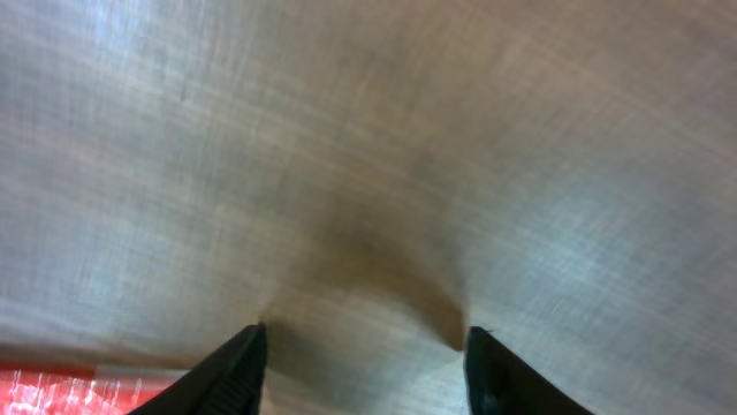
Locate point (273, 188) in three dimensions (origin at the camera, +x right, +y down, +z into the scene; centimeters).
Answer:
(-2.2, -0.4, 8.9)

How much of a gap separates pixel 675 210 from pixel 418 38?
0.255 ft

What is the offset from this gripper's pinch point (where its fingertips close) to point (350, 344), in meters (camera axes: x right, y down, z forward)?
(-0.004, 0.002, 0.004)

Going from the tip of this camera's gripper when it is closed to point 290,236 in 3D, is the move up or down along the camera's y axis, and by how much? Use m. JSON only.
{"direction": "up", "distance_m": 0.027}

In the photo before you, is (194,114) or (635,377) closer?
(194,114)

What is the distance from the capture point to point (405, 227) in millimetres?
92

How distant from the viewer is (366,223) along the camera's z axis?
0.09 metres

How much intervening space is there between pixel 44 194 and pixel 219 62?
52 millimetres

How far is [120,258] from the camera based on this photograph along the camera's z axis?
0.09 meters

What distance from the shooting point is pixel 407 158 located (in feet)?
0.29

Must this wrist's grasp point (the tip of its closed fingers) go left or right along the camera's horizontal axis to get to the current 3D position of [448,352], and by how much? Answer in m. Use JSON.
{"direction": "right", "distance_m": 0.023}

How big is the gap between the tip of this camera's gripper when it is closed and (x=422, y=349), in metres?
0.02

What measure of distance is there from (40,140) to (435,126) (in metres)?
0.09

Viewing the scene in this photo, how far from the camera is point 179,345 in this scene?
0.319 ft

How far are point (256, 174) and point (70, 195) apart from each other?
0.04m

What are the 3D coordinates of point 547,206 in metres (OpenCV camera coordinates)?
(0.045, 0.000, 0.092)

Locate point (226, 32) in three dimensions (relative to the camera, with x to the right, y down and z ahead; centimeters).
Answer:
(-3.0, -3.8, 8.0)

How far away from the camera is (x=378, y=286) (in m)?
0.10

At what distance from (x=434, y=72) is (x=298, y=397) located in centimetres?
9.1

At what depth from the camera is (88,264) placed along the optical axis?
91 mm

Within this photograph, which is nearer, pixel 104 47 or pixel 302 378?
pixel 104 47

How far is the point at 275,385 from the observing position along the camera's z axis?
10.1 centimetres

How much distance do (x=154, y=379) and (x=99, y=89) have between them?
75 millimetres

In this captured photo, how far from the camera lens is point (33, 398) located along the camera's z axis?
99mm
